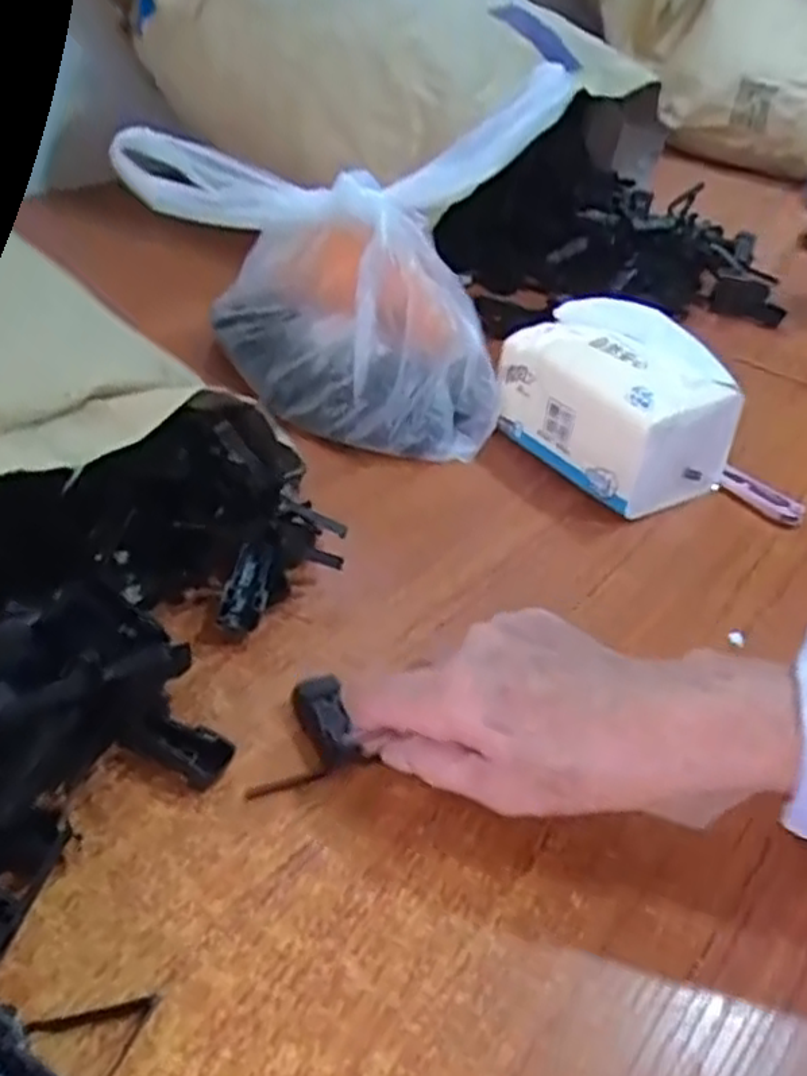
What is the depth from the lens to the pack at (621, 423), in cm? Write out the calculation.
Opposite edges: (509, 336), (718, 485)
Physical size parallel to the image plane ≈ 16.7 cm
Size in the image = √((718 - 509)² + (485 - 336)²) = 257 px
Focal length ≈ 860 px
Distance from the camera = focal length · physical size / size in the image = 860 · 16.7 / 257 = 55.9 cm
